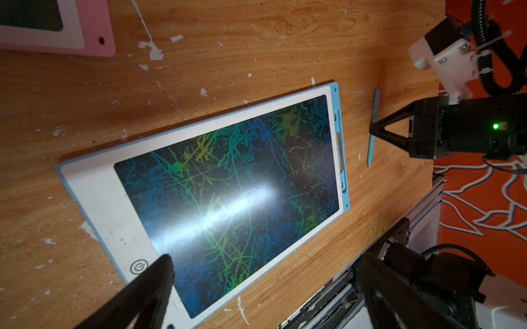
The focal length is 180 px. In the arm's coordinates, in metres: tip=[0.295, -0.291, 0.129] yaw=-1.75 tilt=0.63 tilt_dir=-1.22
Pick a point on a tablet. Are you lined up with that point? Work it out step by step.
Tablet: pixel (218, 193)
Going straight down, the gripper lands at: (208, 198)
Gap right in the picture ≈ 0.011 m
Gap up in the picture ≈ 0.003 m
Picture right, in the arm's axes = (cos(yaw), sin(yaw)) = (cos(-1.75), sin(-1.75)) = (-0.178, -0.984)
Picture up, in the arm's axes = (-sin(yaw), cos(yaw)) = (0.984, -0.178)
Move = gap right * picture right + gap up * picture up = 0.011 * (-0.178, -0.984) + 0.003 * (0.984, -0.178) = (0.001, -0.011) m
Target = tip + move = (0.295, -0.291) + (0.001, -0.011) = (0.296, -0.302) m
Distance to move = sqrt(0.001^2 + (-0.011)^2) = 0.011 m
Lined up (within 0.02 m)? 0.011 < 0.02, so yes
